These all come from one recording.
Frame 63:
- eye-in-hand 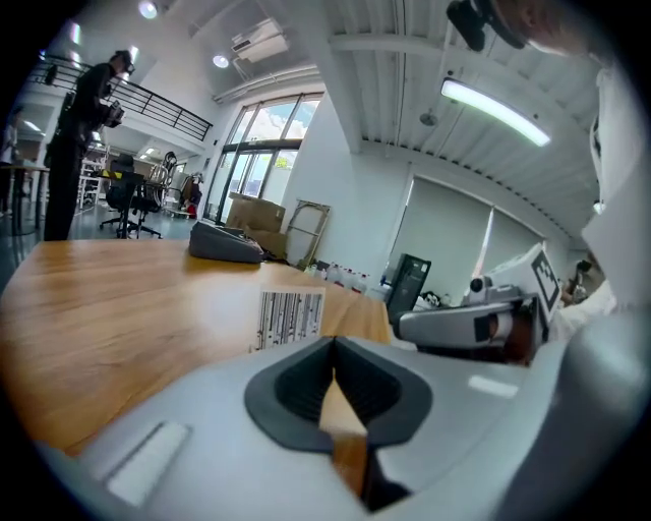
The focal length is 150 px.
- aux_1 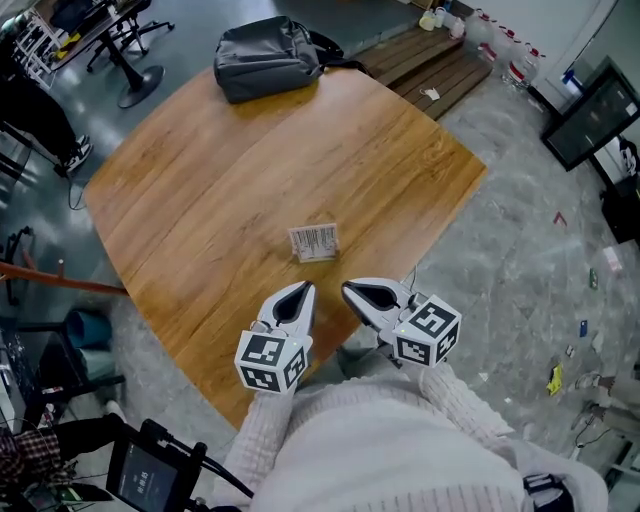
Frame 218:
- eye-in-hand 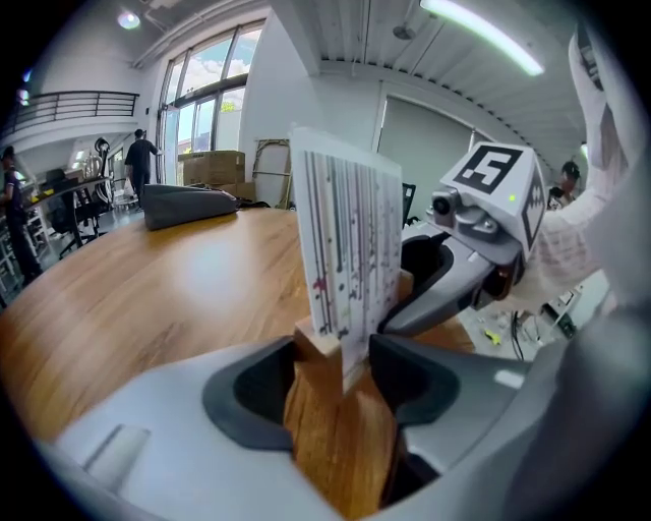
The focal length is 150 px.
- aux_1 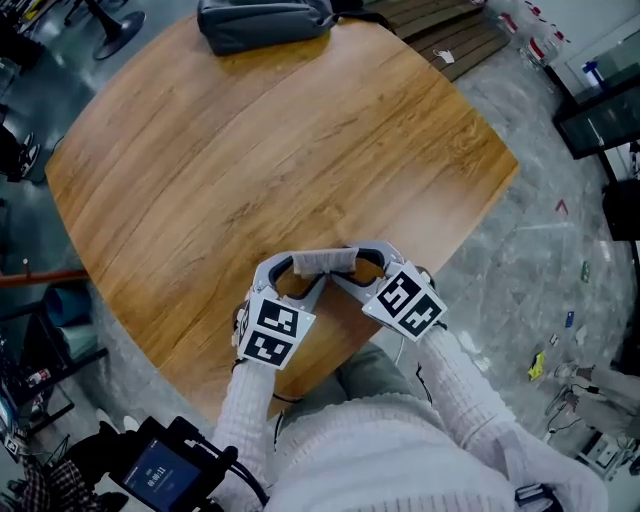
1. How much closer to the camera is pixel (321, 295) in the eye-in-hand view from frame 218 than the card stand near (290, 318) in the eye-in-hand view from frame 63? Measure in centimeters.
11cm.
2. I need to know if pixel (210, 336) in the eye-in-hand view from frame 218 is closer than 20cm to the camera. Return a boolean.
True
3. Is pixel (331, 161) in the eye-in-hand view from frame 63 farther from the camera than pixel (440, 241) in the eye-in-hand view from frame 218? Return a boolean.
True
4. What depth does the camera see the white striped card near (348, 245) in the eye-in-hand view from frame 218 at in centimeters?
9cm.
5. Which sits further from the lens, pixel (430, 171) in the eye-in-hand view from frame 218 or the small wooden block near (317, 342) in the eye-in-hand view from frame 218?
Pixel (430, 171) in the eye-in-hand view from frame 218.
